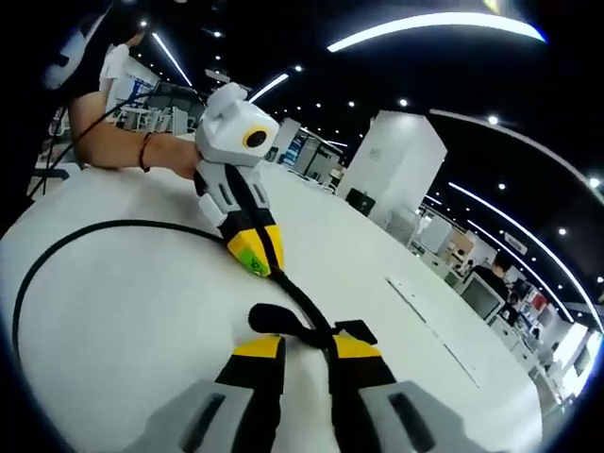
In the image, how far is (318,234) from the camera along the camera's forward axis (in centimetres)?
39.7

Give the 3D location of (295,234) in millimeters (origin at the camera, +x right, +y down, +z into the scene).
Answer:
(-16, -10, 337)

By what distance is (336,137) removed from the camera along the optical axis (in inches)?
206.40

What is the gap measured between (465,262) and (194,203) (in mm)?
2978

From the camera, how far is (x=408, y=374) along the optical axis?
0.476ft

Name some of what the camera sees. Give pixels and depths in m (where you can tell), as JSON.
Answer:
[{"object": "cable", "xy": [54, 247]}, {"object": "strip", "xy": [429, 321], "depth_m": 0.276}, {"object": "strap", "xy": [278, 318]}]

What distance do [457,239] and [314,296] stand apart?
2.745 metres

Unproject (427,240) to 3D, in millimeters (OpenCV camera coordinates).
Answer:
(1426, -2, 2020)

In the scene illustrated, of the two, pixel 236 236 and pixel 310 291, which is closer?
pixel 236 236

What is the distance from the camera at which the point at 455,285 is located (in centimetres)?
165.2

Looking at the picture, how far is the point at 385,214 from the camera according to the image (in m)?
2.748

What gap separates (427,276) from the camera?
23.63 inches

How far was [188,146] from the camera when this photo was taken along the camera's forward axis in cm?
19.1

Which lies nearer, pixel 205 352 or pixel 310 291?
pixel 205 352

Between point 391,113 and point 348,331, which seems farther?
point 391,113

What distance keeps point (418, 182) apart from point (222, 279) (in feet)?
10.804

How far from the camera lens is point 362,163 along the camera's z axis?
114.93 inches

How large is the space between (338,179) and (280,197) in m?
3.366
